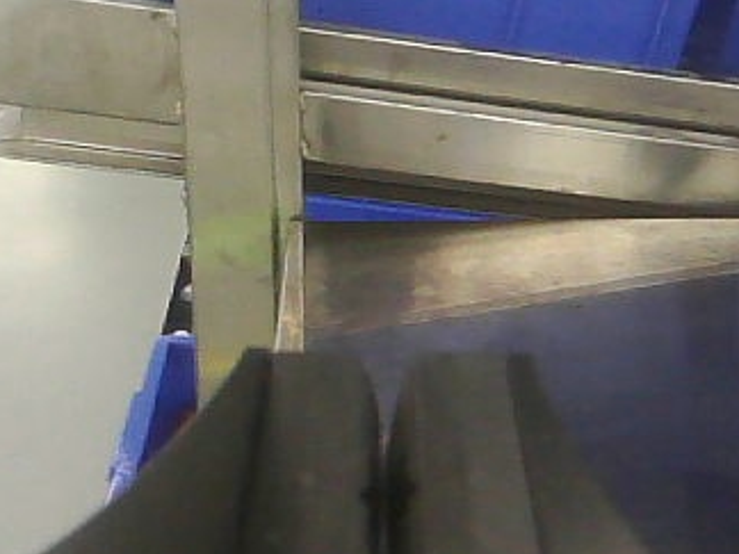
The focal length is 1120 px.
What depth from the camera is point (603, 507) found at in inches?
3.59

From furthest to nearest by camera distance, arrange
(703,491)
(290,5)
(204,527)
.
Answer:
(290,5) → (703,491) → (204,527)

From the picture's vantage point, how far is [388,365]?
459 mm

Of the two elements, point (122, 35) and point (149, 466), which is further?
point (122, 35)

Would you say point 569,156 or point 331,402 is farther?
point 569,156

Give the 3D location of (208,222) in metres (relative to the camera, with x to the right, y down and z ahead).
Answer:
(-0.086, -0.029, 0.605)

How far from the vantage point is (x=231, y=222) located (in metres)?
0.607

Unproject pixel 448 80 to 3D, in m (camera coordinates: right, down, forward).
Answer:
(0.045, -0.112, 0.640)

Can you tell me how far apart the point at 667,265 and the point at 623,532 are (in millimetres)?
498

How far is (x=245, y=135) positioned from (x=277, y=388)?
495 mm

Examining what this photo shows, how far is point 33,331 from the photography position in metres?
2.063

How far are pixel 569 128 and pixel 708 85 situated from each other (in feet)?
0.325

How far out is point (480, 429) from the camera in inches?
3.86

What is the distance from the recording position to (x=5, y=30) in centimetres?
61.2

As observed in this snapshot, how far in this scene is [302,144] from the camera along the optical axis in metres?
0.601

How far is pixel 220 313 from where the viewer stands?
62.7cm

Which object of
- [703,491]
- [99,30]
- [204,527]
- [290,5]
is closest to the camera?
[204,527]

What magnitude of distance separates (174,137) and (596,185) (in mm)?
240

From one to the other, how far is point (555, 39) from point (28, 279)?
5.770ft

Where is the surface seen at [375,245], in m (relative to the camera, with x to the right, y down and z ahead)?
(0.003, -0.016, 0.577)

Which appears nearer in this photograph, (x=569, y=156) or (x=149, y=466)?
(x=149, y=466)

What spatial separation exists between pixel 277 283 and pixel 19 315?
5.292ft

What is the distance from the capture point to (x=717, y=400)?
17.35 inches
